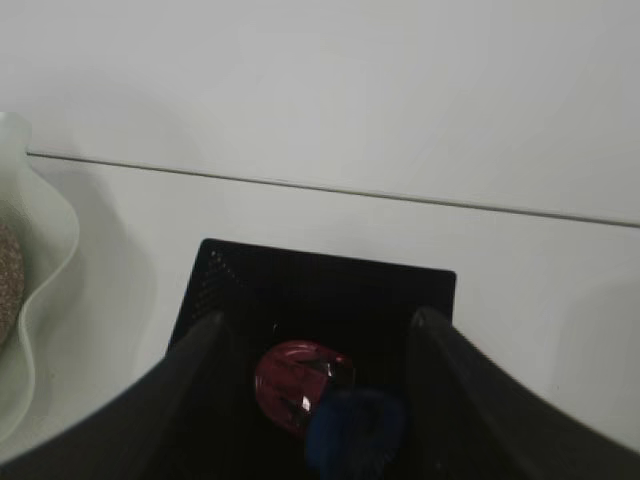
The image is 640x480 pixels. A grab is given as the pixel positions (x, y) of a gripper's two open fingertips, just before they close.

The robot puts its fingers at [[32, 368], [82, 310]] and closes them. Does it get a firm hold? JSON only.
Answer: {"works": false, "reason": "too_narrow"}

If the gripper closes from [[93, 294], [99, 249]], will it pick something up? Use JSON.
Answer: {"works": false, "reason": "finger_hits_object"}

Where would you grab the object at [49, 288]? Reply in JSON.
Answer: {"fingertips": [[40, 312], [94, 335]]}

